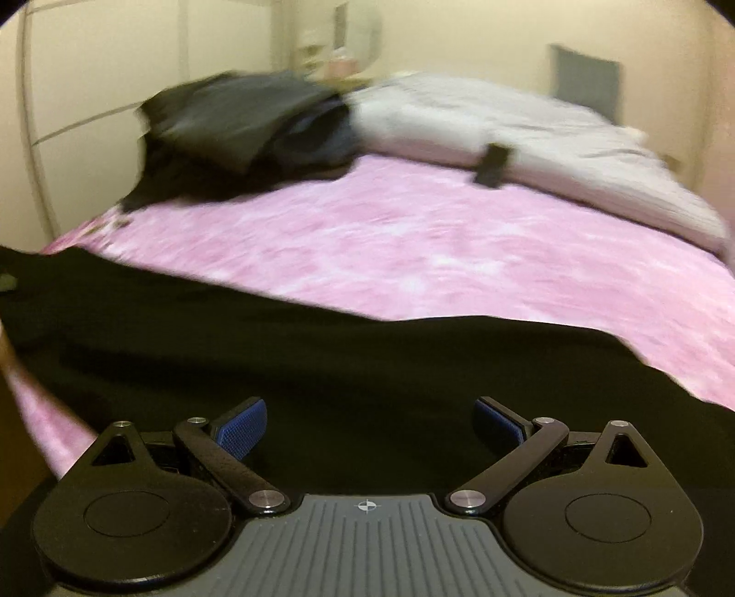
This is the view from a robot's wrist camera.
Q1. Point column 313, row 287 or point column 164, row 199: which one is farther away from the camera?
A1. Point column 164, row 199 is the more distant one.

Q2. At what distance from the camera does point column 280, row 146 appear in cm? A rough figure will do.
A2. 58cm, roughly.

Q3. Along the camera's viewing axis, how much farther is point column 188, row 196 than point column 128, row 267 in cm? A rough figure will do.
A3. Close to 21cm.

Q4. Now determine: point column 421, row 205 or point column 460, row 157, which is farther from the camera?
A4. Point column 460, row 157, by depth.

